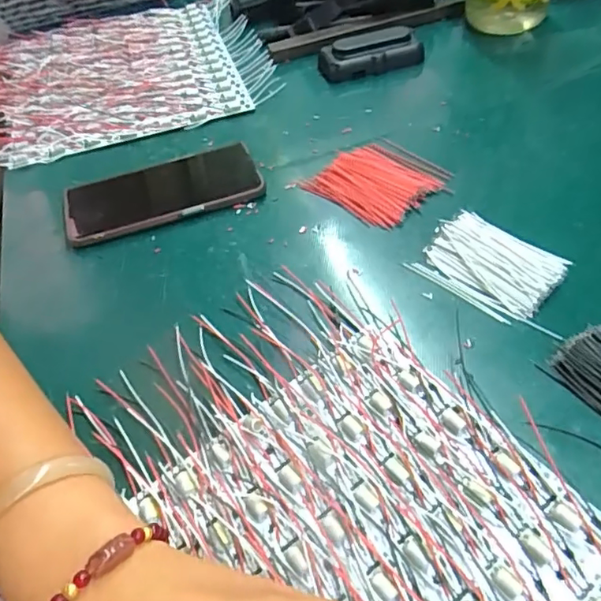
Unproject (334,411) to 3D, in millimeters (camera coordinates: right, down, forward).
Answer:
(20, 65, 319)

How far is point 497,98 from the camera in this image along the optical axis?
51.4 cm

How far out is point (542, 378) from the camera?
32.1 centimetres

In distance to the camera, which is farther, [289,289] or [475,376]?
[289,289]

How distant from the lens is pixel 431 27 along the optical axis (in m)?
0.606

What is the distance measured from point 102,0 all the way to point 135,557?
0.749 meters

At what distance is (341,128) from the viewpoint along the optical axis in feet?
1.670

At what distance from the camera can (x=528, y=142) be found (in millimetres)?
462

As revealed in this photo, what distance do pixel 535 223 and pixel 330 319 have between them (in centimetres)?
17.1

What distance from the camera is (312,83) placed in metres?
0.576

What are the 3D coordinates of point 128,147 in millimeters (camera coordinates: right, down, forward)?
(-168, -150, 532)

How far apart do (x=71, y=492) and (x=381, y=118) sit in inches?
16.36

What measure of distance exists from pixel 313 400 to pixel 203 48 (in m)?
0.485

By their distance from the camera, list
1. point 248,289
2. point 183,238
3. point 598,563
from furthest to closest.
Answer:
point 183,238 > point 248,289 > point 598,563

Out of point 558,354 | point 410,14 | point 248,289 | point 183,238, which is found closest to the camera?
point 558,354

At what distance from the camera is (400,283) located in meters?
0.380

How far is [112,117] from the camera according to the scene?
0.548 metres

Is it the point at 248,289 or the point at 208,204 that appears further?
the point at 208,204

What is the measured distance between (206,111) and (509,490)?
43.8 centimetres

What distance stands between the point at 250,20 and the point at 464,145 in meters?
0.333

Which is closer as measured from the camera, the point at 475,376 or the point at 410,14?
the point at 475,376

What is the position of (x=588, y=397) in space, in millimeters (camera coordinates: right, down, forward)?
(164, 55, 308)

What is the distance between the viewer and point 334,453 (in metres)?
0.301
